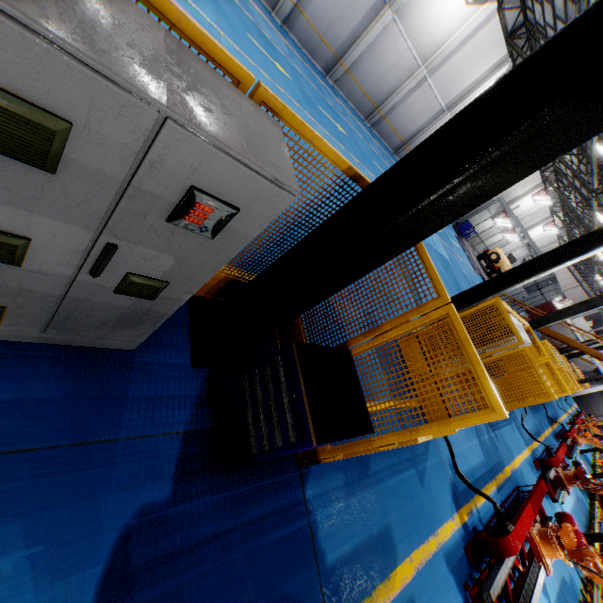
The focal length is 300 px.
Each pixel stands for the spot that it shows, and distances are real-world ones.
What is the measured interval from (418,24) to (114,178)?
2104cm

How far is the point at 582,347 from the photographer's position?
17.6 m

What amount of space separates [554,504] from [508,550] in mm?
7751

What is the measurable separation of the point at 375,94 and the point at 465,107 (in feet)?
66.7

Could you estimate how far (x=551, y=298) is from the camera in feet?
99.2

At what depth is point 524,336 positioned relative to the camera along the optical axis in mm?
6512

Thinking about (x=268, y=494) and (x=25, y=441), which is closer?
(x=25, y=441)

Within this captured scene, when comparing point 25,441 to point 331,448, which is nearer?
point 25,441

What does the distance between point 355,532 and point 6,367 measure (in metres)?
3.88

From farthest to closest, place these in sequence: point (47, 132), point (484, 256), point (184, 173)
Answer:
point (484, 256) → point (184, 173) → point (47, 132)

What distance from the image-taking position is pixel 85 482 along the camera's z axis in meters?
2.12

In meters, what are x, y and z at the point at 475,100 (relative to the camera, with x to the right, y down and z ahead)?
(1.03, -1.19, 1.78)

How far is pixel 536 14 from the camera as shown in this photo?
1534cm

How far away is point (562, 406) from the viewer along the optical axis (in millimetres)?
25375

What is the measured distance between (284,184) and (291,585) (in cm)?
348

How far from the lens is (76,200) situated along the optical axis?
1.27 metres

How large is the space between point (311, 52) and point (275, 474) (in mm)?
19338

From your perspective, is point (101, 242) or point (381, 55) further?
point (381, 55)

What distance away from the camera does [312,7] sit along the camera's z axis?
1408 cm

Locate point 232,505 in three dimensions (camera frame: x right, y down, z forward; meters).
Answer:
(-0.63, 1.86, 2.75)

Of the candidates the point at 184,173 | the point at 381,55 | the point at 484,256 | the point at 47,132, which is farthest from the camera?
the point at 484,256

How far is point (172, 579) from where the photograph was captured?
2.21 m

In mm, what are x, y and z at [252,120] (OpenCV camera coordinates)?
(-251, -919, 1527)
